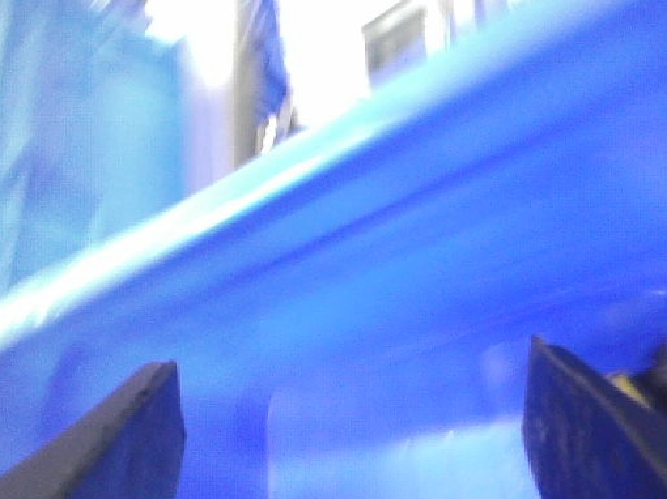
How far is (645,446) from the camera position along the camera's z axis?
81 millimetres

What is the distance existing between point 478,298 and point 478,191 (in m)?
0.09

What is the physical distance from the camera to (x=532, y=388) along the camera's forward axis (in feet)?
0.37

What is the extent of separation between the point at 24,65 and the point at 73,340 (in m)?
0.21

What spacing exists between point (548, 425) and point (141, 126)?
413 millimetres

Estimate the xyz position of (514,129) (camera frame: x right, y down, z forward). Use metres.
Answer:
(0.046, -0.031, 0.164)

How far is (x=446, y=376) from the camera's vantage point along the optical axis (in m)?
0.31

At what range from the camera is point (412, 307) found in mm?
273

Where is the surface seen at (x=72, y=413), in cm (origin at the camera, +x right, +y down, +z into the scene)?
(-11.3, 7.1, 28.4)

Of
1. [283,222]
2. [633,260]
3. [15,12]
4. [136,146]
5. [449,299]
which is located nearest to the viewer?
[283,222]

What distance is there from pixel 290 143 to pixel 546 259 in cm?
11.3

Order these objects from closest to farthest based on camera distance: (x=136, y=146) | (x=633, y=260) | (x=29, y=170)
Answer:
(x=633, y=260), (x=29, y=170), (x=136, y=146)

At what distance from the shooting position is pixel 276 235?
0.668 feet

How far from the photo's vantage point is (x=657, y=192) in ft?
0.66

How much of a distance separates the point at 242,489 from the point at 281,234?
0.19 meters

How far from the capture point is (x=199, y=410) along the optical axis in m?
0.34

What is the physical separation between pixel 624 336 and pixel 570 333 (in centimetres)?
2.1

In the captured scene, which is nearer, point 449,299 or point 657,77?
point 657,77

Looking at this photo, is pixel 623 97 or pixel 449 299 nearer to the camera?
pixel 623 97

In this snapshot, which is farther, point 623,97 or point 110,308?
point 110,308

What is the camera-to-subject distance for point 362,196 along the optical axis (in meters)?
0.19

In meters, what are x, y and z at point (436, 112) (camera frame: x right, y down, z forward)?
(0.025, -0.033, 0.155)

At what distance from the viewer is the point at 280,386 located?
0.36m
